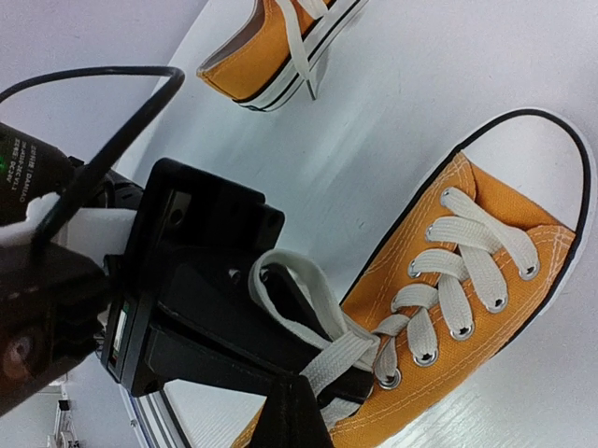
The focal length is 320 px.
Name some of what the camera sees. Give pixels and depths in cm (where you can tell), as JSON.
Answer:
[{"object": "lace strand", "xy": [350, 360]}, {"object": "top eyelets", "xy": [391, 381], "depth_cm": 11.0}]

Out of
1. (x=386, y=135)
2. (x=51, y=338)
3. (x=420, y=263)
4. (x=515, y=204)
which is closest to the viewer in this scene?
(x=51, y=338)

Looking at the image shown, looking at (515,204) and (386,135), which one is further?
(386,135)

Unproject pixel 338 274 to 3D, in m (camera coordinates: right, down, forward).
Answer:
(0.030, 0.032, 0.203)

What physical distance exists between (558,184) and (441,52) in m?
0.13

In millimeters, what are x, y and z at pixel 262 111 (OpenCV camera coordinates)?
(-27, -103, 279)

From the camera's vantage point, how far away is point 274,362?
0.323ft

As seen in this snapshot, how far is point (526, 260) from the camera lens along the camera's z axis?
9.3 cm

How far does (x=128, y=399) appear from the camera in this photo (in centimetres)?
33.7

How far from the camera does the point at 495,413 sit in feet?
0.40

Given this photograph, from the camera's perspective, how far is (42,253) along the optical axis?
0.07m

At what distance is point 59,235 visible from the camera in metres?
0.08

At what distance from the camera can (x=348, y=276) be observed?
19.8cm

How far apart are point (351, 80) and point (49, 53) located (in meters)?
0.52

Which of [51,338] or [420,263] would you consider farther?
[420,263]

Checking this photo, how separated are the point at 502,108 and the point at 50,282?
0.700ft

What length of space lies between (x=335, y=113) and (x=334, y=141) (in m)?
0.02

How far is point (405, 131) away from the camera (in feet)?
0.62
